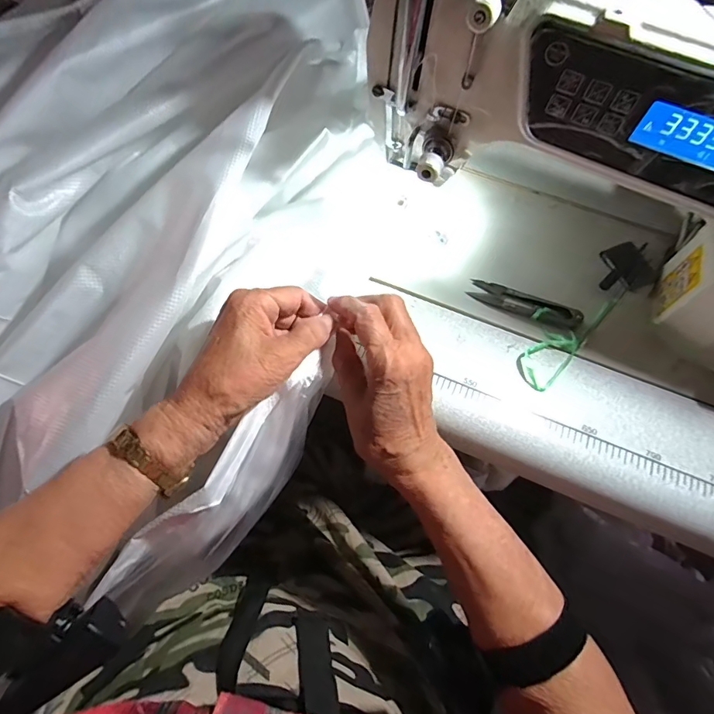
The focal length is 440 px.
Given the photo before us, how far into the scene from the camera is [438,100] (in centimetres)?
29.1

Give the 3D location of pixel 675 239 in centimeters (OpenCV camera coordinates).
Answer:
(30.3, -11.1, 42.3)

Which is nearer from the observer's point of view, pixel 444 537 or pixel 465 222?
pixel 444 537

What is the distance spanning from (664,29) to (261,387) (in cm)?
28.3

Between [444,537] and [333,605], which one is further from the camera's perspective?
[333,605]

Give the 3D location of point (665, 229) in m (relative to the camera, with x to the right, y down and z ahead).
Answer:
(0.298, -0.123, 0.430)

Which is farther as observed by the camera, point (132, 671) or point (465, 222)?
point (465, 222)

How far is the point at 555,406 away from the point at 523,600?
0.150m

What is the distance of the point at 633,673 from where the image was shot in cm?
70.6

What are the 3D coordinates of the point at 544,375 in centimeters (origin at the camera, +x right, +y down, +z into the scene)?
(15.5, 1.5, 36.7)

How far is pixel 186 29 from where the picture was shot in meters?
0.398

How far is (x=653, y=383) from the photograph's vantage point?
36.7cm

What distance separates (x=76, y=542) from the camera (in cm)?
24.1

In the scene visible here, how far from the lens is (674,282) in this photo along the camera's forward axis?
1.237ft

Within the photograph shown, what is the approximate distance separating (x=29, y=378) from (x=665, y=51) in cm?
45.5

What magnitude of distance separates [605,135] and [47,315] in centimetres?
39.6

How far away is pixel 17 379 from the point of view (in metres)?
0.340

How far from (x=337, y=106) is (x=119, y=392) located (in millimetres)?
332

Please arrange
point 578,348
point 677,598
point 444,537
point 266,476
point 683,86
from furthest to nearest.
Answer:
point 677,598 > point 578,348 > point 266,476 > point 444,537 > point 683,86

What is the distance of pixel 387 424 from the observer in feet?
0.955

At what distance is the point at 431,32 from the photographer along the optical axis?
0.263 m

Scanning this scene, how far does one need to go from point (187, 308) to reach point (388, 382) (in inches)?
6.78

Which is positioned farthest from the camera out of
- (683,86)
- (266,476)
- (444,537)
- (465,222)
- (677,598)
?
(677,598)
